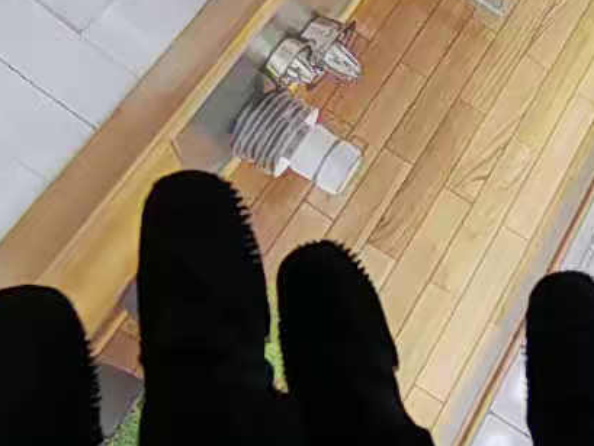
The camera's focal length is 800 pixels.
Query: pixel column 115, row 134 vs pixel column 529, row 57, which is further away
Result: Pixel column 529, row 57.
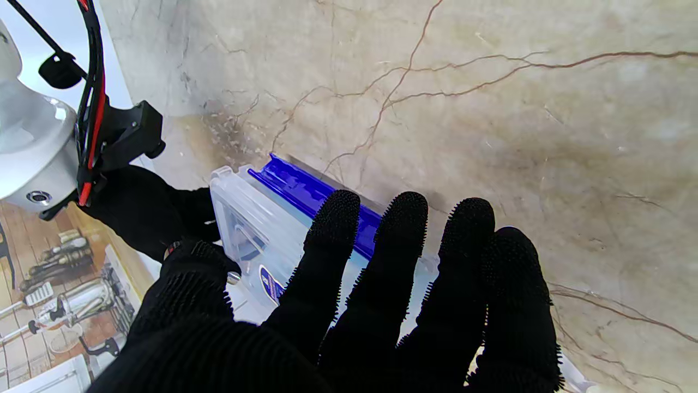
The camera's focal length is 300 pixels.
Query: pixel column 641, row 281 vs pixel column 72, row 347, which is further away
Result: Pixel column 72, row 347.
